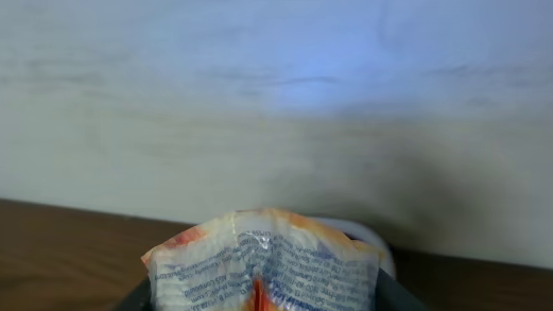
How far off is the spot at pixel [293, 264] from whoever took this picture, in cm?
Approximately 7.2 cm.

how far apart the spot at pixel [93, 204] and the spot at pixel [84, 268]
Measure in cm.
Close to 5.9 cm.

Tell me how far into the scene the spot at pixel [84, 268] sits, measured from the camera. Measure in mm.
About 274 mm.

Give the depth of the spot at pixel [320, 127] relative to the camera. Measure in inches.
Roughly 7.1 in from the viewpoint.

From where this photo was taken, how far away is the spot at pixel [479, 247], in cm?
The depth is 22.3 cm.

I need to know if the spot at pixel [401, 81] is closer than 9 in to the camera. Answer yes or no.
Yes.

